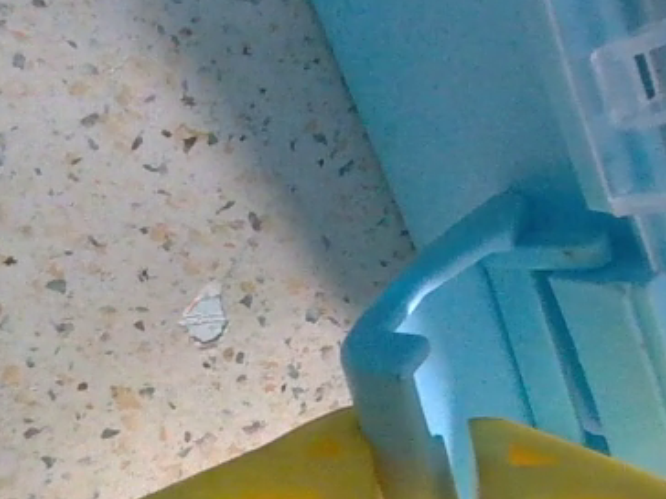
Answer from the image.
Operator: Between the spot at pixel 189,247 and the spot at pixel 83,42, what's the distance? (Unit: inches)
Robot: 1.5
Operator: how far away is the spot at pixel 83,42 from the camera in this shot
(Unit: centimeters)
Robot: 12.1
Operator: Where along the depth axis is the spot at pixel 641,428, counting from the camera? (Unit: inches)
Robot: 3.7
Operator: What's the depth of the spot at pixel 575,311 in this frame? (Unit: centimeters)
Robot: 9.4
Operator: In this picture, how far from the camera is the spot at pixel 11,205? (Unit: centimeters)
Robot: 11.9
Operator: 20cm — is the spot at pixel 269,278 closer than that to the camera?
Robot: yes
